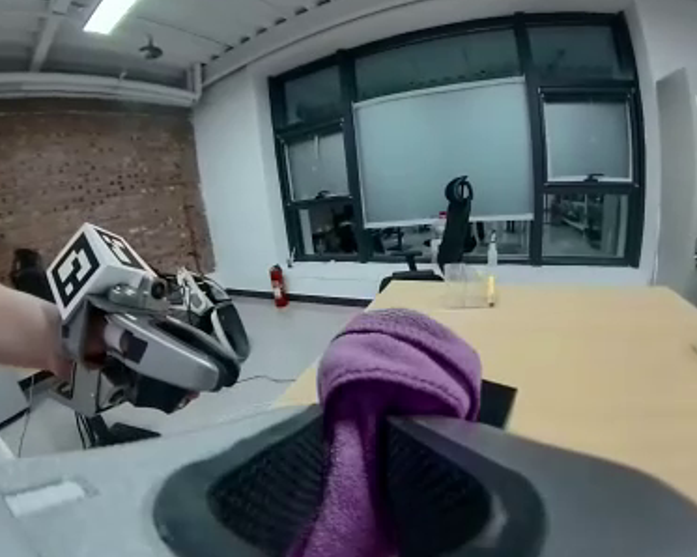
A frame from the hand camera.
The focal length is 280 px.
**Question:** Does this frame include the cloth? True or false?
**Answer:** true

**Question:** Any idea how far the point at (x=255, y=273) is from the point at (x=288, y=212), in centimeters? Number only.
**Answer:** 80

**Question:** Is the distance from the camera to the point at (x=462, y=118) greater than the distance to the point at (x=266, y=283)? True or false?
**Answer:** false

